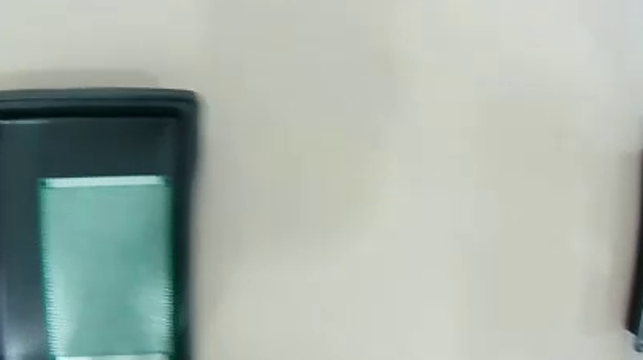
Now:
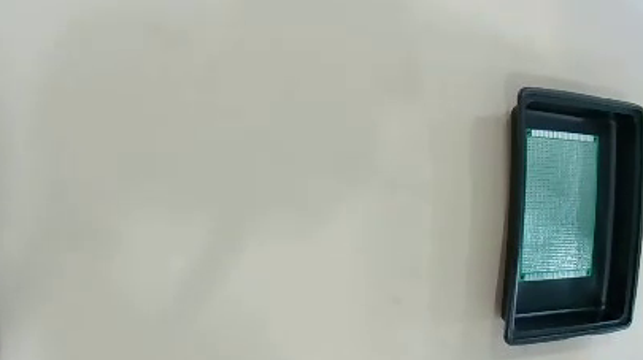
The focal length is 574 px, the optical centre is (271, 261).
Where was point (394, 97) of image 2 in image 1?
[560, 133]
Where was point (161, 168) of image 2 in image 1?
[372, 189]
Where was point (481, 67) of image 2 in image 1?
[622, 108]
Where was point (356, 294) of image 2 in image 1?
[523, 310]
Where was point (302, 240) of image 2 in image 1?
[485, 260]
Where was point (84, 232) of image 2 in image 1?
[297, 249]
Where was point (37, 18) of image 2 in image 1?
[253, 29]
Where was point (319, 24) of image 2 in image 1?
[505, 62]
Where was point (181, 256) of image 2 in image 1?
[385, 274]
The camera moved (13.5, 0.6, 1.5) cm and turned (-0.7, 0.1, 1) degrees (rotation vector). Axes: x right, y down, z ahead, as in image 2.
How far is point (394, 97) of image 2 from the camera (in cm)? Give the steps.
Match in image 1: (560, 133)
Lens distortion: too large to triangulate
Depth by eye ≈ 38.1 cm
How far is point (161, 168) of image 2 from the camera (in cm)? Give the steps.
Match in image 1: (372, 189)
Lens distortion: small
With the camera's turn undone = (372, 189) rotated by (0.7, -0.1, -1) degrees = (370, 180)
Shift in x = 370 - 161 = 209 px
Pixels from centre = 370 - 271 = 99 px
Depth = (focal length * move right - pixels from centre * move ahead) / shift = (574 * 13.5 - 99 * 1.5) / 209 = (7749 - 148.5) / 209 = 7600.5 / 209 = 36.4 cm
